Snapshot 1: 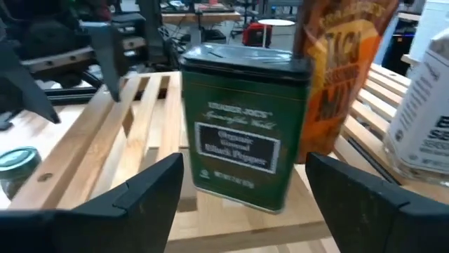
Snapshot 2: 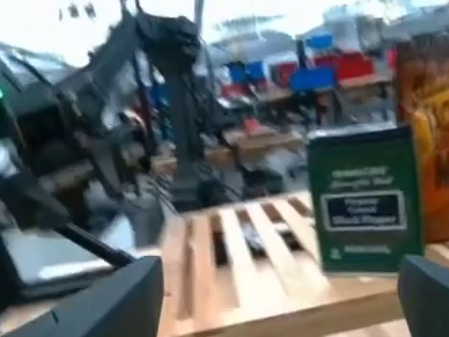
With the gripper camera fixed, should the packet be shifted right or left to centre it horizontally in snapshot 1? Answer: left
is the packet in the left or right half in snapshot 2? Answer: right
